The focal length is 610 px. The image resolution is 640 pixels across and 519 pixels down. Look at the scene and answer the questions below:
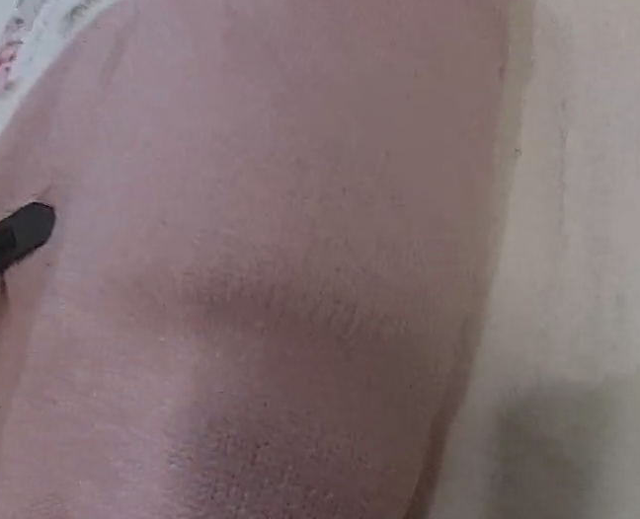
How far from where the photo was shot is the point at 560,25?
164 mm

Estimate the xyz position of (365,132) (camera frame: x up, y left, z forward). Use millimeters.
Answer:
(29, -11, 138)

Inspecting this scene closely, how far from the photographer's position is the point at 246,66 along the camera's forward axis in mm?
144

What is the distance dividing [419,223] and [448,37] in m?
0.05

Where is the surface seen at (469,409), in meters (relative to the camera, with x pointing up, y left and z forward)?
(-0.034, -0.036, 0.137)

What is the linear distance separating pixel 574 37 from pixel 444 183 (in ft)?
0.22

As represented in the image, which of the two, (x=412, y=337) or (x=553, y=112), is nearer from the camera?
(x=412, y=337)

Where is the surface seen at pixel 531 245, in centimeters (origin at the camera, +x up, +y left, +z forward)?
(0.5, -5.2, 14.5)

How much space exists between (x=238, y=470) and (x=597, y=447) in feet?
0.25

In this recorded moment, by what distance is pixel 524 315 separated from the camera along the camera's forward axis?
5.45 inches

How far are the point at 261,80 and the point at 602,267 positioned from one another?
90 mm

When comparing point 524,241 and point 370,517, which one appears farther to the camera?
point 524,241

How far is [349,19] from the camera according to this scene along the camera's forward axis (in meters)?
0.14

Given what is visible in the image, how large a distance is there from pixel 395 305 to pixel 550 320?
3.8 cm

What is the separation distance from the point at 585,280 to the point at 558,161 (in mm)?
34

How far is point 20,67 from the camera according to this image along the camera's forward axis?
443mm

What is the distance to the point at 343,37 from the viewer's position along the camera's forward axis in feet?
0.46

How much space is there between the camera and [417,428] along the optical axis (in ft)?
0.43

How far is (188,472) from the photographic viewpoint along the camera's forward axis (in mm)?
117

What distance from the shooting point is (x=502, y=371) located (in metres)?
0.14
